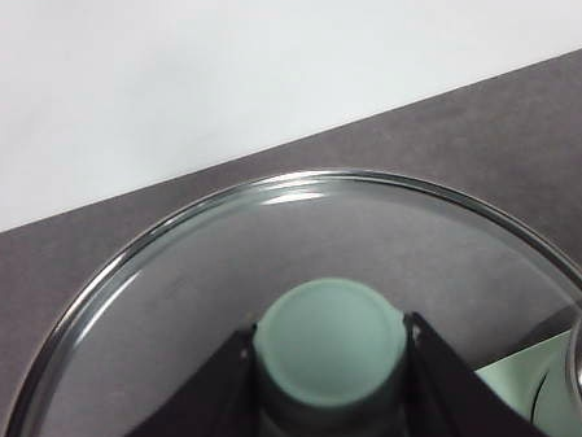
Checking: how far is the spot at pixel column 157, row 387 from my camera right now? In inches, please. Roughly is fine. 7
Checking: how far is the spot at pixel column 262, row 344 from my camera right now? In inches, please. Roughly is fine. 4
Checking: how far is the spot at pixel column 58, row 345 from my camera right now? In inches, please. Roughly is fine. 7
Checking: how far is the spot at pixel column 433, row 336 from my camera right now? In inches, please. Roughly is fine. 4
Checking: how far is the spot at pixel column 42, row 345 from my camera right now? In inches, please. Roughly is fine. 7
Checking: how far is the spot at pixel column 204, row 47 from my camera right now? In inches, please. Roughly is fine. 20
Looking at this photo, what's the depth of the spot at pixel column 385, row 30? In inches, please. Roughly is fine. 22
